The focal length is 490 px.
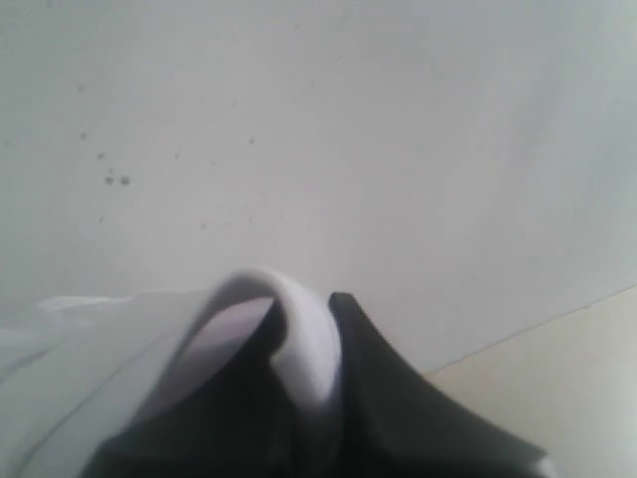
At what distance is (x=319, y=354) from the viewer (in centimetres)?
8.3

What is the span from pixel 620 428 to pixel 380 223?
20.08 inches

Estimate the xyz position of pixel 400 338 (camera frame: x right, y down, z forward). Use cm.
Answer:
(10.5, 15.1, 61.1)

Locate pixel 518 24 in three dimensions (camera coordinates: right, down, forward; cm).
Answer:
(19.4, -18.5, 47.7)

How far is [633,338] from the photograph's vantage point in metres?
0.942

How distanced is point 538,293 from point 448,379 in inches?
8.73

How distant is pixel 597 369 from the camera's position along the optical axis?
81.9cm

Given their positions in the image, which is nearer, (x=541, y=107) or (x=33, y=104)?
(x=33, y=104)

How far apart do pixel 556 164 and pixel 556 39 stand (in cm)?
18.3

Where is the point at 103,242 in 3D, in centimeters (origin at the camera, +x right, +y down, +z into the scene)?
(-14.0, 1.7, 32.4)

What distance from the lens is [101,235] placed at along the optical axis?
0.321m

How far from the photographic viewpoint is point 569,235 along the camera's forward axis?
0.770 metres

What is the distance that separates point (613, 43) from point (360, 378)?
2.189 feet

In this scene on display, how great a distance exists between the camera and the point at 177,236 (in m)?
0.358

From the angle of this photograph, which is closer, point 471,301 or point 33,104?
point 33,104

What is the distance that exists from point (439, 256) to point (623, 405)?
1.411 feet

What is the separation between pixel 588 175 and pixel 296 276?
50.4 cm

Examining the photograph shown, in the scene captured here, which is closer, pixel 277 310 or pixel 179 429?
pixel 179 429

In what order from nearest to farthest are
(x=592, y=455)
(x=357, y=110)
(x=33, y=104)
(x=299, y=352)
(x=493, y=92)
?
(x=299, y=352) → (x=33, y=104) → (x=357, y=110) → (x=493, y=92) → (x=592, y=455)

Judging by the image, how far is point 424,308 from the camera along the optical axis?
0.613m

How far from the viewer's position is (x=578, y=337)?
35.61 inches

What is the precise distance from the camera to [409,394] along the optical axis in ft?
0.225

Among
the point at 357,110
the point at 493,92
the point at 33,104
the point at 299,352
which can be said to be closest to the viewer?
the point at 299,352
